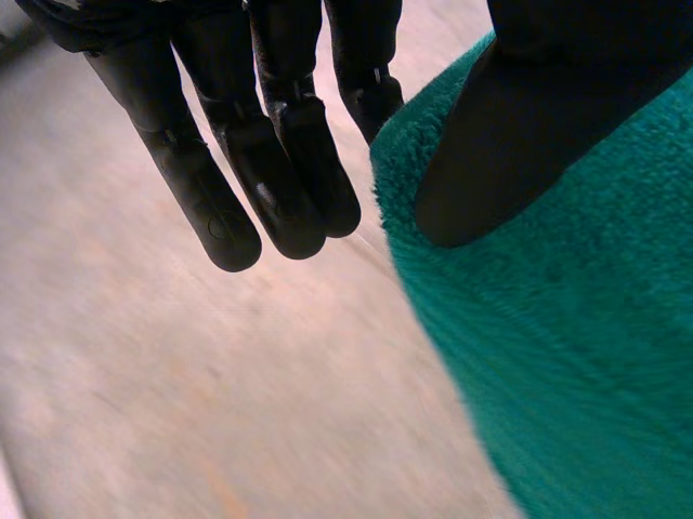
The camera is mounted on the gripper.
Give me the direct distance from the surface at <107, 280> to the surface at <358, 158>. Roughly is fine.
46 centimetres
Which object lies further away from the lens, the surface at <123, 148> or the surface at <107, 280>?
The surface at <123, 148>
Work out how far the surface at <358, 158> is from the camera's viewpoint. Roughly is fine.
69 centimetres
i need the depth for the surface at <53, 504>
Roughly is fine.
56 centimetres
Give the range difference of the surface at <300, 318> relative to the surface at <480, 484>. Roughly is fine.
13 centimetres
